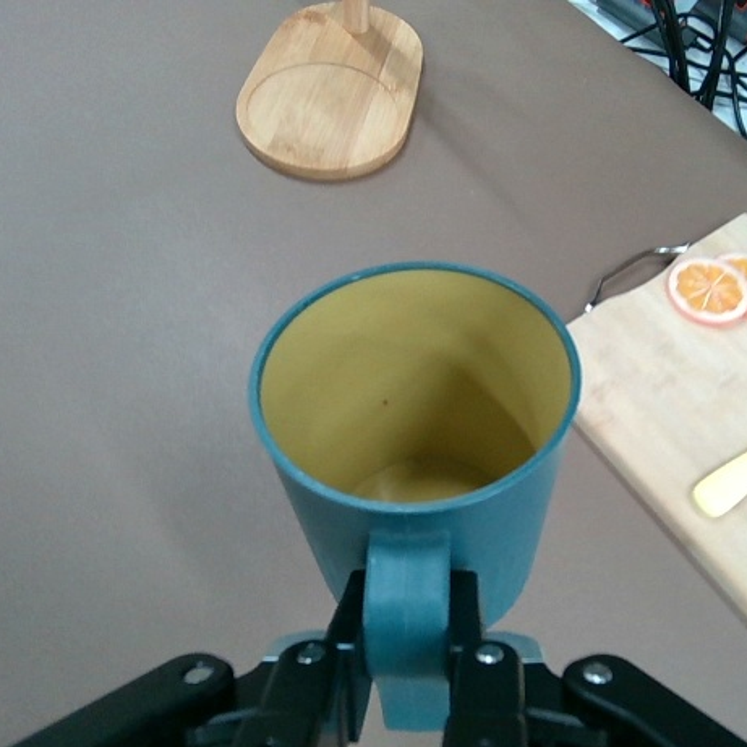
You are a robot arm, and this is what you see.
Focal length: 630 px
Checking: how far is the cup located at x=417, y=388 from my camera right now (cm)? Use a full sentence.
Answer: In camera coordinates, the cup located at x=417, y=388 has a depth of 20.8 centimeters.
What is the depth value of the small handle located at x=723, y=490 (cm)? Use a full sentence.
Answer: The estimated depth of the small handle located at x=723, y=490 from the camera is 37.8 centimeters.
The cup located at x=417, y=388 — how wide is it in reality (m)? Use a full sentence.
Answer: Measured across, the cup located at x=417, y=388 comes to 0.069 meters.
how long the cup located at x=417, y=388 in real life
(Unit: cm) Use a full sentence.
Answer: The estimate for the length of the cup located at x=417, y=388 is 10.4 centimeters.
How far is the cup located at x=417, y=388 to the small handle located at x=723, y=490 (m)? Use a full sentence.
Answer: The actual distance between the cup located at x=417, y=388 and the small handle located at x=723, y=490 is close to 0.251 meters.
